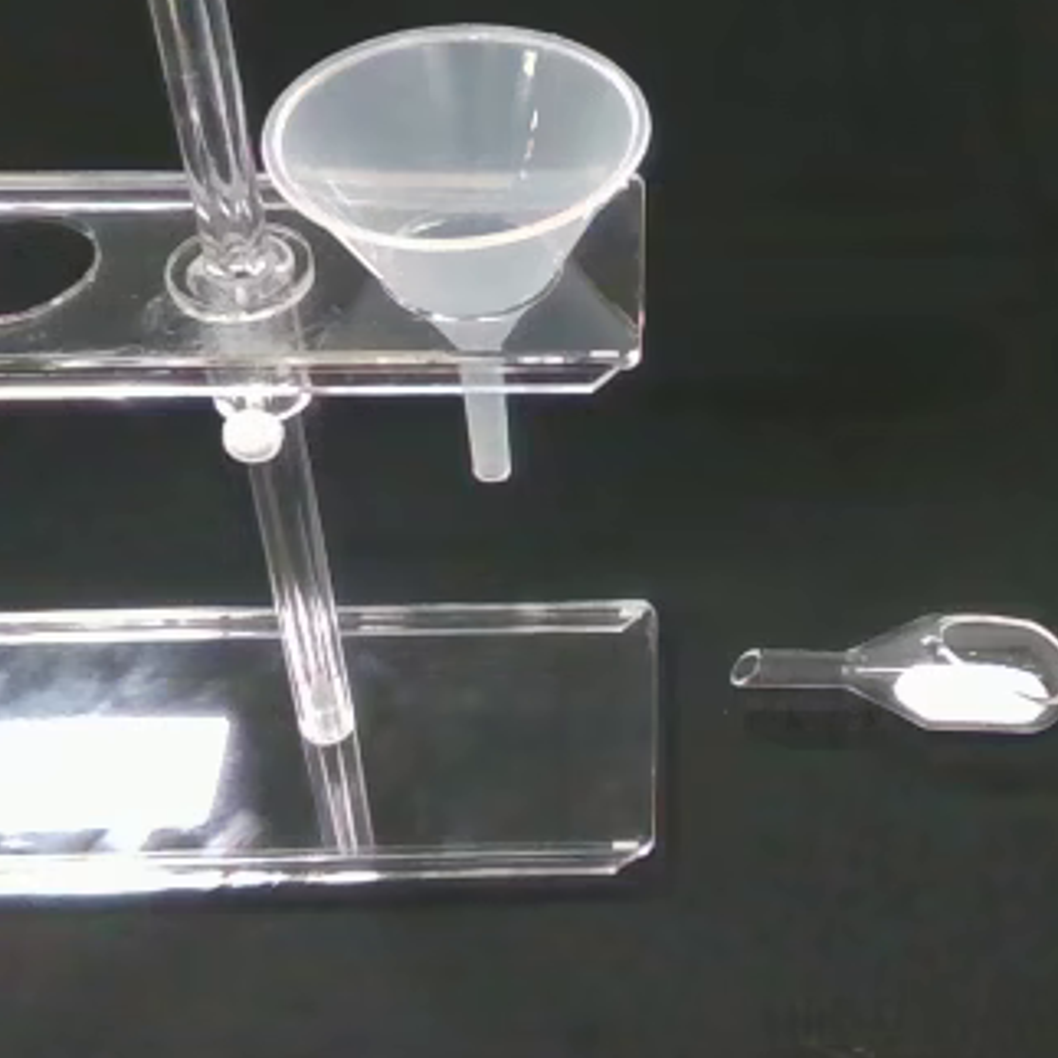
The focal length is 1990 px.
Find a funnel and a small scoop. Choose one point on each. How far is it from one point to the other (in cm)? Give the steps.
Funnel: pixel (456, 181), depth ≈ 50.3 cm
Small scoop: pixel (941, 673), depth ≈ 62.1 cm
Offset in the image plane ≈ 19.7 cm
Depth offset = 62.1 - 50.3 = 11.8 cm
Straight-line distance = √(offset in the image plane² + depth offset²) = √(19.7² + 11.8²) = 23.0 cm
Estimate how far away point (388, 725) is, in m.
0.609
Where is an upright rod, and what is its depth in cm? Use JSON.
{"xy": [198, 67], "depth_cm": 44.9}
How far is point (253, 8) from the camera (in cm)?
92.5
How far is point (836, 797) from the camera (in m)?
0.595
